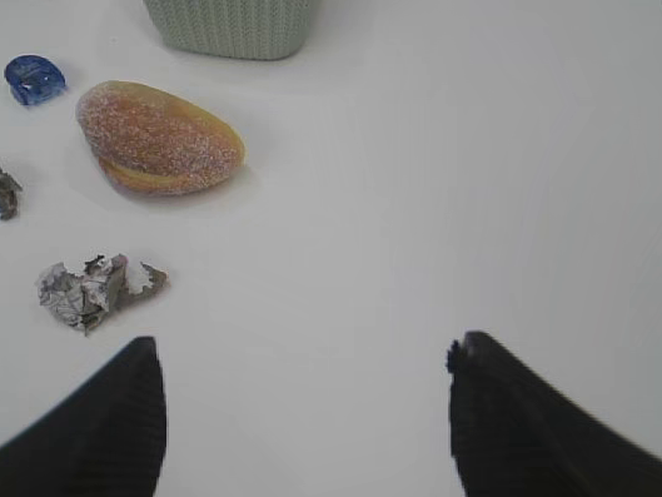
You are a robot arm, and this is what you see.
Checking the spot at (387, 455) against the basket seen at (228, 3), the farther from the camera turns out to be the basket seen at (228, 3).
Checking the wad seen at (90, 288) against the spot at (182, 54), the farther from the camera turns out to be the spot at (182, 54).
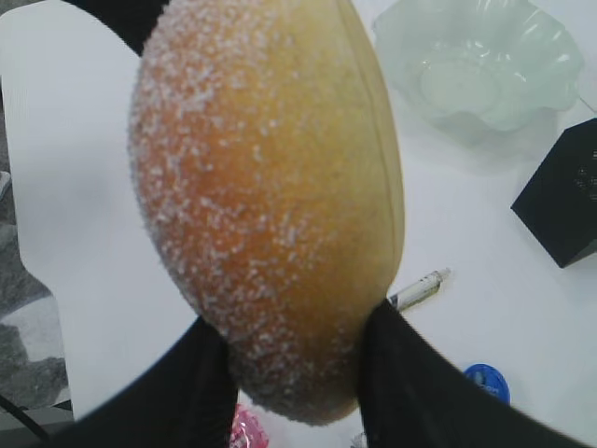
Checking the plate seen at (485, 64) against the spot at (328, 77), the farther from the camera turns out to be the plate seen at (485, 64).
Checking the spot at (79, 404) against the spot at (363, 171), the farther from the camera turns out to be the spot at (79, 404).
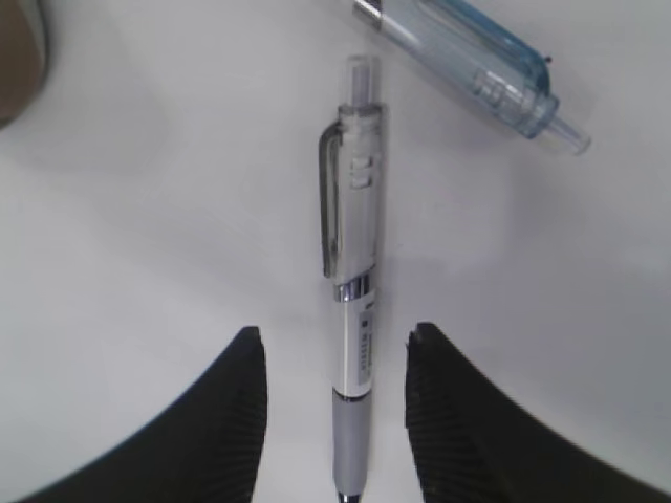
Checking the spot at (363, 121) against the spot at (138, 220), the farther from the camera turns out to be the spot at (138, 220).
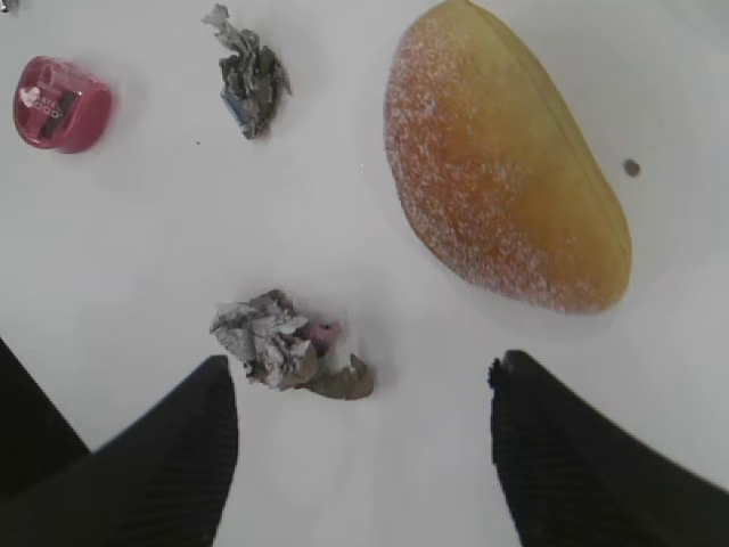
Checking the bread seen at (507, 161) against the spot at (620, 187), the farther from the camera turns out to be the spot at (620, 187).
